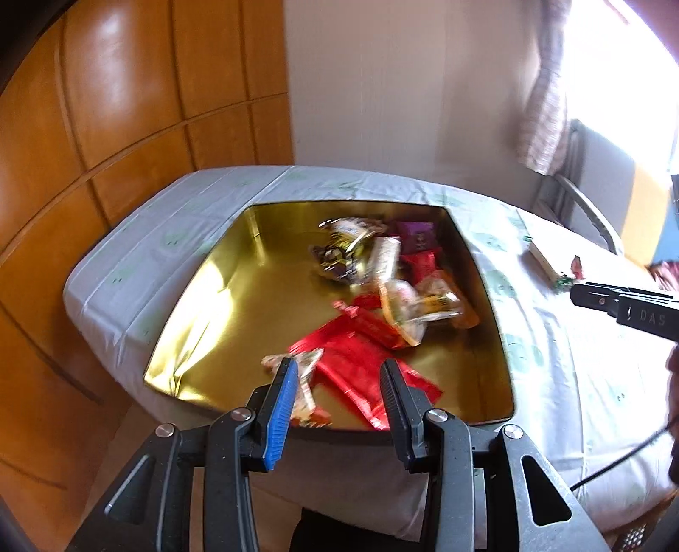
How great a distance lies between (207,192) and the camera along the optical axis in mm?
505

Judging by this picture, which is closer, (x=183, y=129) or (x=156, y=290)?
(x=156, y=290)

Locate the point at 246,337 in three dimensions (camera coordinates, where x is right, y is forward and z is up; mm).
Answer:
(-89, 242, -40)

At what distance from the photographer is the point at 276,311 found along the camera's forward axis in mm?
264

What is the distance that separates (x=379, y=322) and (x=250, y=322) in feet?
0.425

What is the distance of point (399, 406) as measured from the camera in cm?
8.5

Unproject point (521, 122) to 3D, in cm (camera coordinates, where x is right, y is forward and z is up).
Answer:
(81.3, 73.8, 76.6)

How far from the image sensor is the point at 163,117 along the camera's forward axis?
20.41 inches

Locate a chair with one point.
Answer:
(586, 204)

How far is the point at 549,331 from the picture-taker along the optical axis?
22.7 centimetres

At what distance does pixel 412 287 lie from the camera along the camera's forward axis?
10.39 inches

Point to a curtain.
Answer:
[548,106]

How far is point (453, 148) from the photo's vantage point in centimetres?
107.1

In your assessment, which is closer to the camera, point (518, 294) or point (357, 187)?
point (518, 294)

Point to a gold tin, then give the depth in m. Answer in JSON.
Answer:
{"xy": [212, 306], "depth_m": 0.266}

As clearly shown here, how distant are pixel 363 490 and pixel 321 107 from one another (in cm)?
150.9

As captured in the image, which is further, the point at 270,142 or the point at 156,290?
the point at 270,142

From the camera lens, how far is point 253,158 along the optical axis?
1031 millimetres

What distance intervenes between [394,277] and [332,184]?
297 millimetres

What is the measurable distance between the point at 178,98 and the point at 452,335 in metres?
0.958
